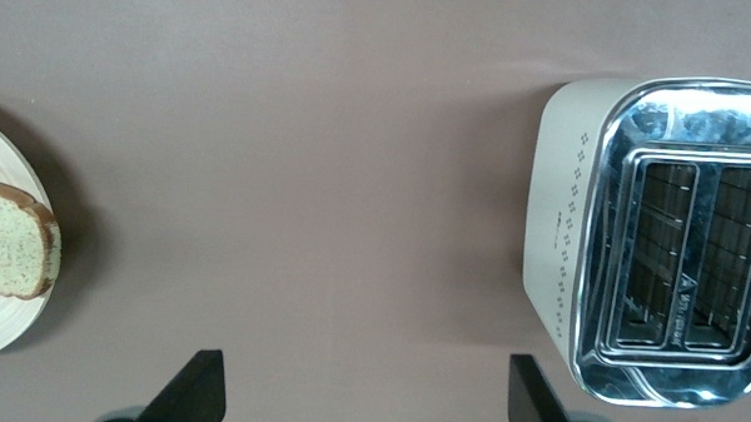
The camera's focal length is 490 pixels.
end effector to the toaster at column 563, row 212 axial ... 22 centimeters
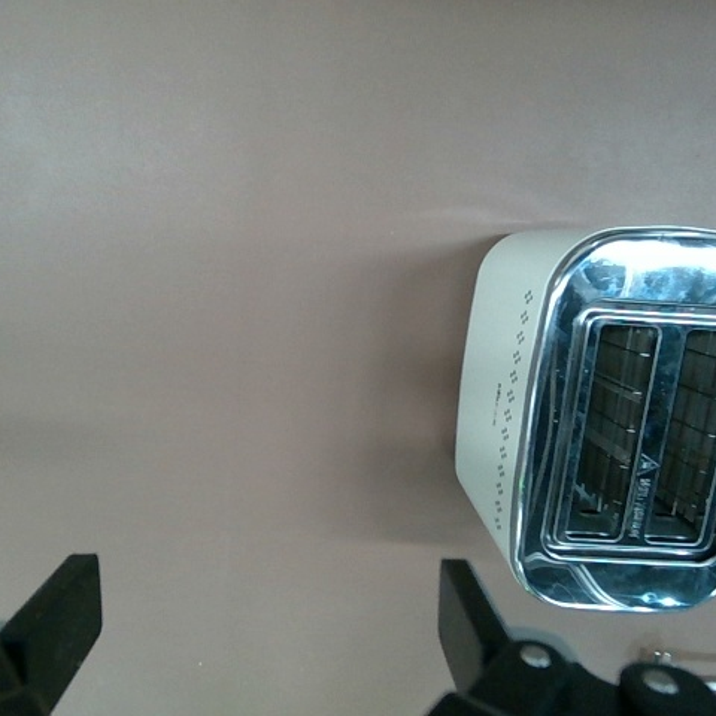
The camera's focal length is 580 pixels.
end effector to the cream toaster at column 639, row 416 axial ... 19 centimeters
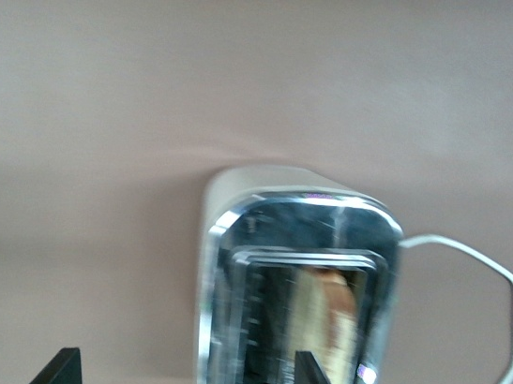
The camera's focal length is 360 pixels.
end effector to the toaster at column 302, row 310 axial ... 12 centimeters
